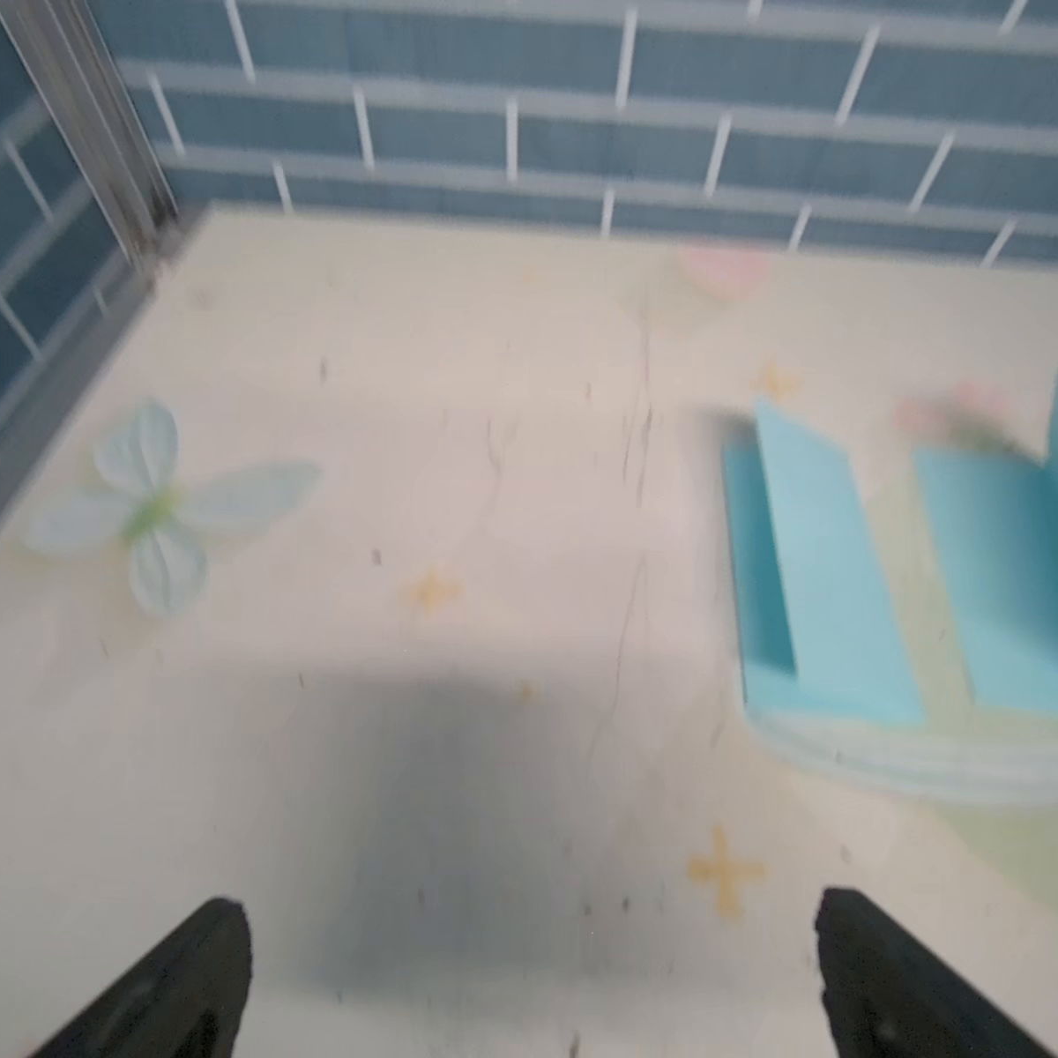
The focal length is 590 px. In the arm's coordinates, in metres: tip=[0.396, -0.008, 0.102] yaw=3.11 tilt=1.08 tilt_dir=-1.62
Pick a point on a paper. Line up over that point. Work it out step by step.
Paper: pixel (824, 655)
Going straight down, the gripper lands at: (521, 948)
Error right in the picture ≈ 0.110 m
Error up in the picture ≈ 0.087 m
Picture right, in the arm's axes = (cos(yaw), sin(yaw)) = (cos(3.11), sin(3.11)) = (-1.000, 0.032)
Picture up, in the arm's axes = (-sin(yaw), cos(yaw)) = (-0.032, -1.000)
Move = error right × picture right + error up × picture up = 0.110 × (-1.000, 0.032) + 0.087 × (-0.032, -1.000) = (-0.113, -0.083) m
New position = tip + move = (0.396, -0.008) + (-0.113, -0.083) = (0.283, -0.091) m
Distance to move = √((-0.113)² + (-0.083)²) = 0.140 m
Lined up before moving (within 0.02 m)? 0.140 ≥ 0.02, so no
